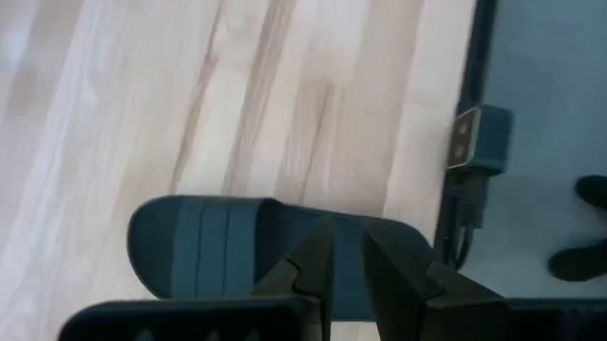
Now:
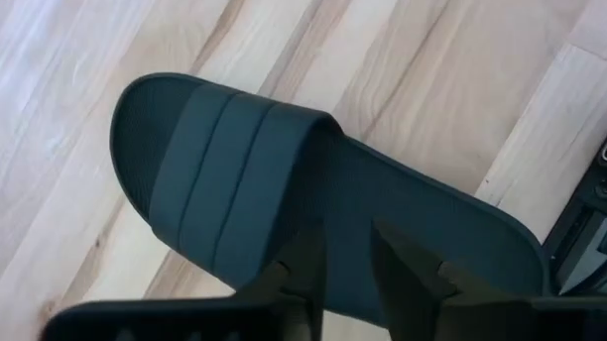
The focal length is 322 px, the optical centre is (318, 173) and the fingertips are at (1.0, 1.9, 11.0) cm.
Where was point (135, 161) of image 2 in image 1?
[152, 265]
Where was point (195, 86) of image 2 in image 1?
[180, 201]
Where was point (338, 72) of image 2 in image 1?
[271, 160]
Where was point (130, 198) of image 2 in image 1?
[154, 293]
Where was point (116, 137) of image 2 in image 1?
[133, 252]
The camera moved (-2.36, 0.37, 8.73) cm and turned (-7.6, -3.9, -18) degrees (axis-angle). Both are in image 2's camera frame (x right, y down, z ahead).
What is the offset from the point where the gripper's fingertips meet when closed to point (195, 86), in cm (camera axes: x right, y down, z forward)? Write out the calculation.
Same point in image 1: (180, 201)
Lens distortion: small
Corrected for the turn = (180, 201) rotated by (7.6, 3.9, 18) degrees = (209, 119)
Shift in y = 119 - 86 = 33 px
Pixels from centre = 119 - 173 = -54 px
Depth = (focal length * move down - pixels from centre * move ahead) / shift = (322 * 0.37 - (-54) * 8.73) / 33 = (119.14 - (-471.42)) / 33 = 590.56 / 33 = 17.9 cm
Right of the camera = (x - centre x) * depth / focal length = (195 - 318) * 17.9 / 322 = -6.8 cm
Down from the camera = (y - centre y) * depth / focal length = (86 - 173) * 17.9 / 322 = -4.8 cm
From the fingertips = (right, down, depth) - fingertips = (-6.8, -4.8, 17.9) - (1.0, 1.9, 11.0) = (-7.8, -6.7, 6.9) cm
Between the fingers? no
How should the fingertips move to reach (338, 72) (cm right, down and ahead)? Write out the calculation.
Same point in image 1: (271, 160)
Lens distortion: small
Corrected for the turn = (271, 160) rotated by (7.6, 3.9, 18) degrees = (305, 107)
Shift in y = 107 - 72 = 35 px
Pixels from centre = 107 - 173 = -66 px
Depth = (focal length * move down - pixels from centre * move ahead) / shift = (322 * 0.37 - (-66) * 8.73) / 35 = (119.14 - (-576.18)) / 35 = 695.32 / 35 = 19.9 cm
Right of the camera = (x - centre x) * depth / focal length = (338 - 318) * 19.9 / 322 = 1.2 cm
Down from the camera = (y - centre y) * depth / focal length = (72 - 173) * 19.9 / 322 = -6.2 cm
From the fingertips = (right, down, depth) - fingertips = (1.2, -6.2, 19.9) - (1.0, 1.9, 11.0) = (0.2, -8.1, 8.9) cm
Between the fingers? no
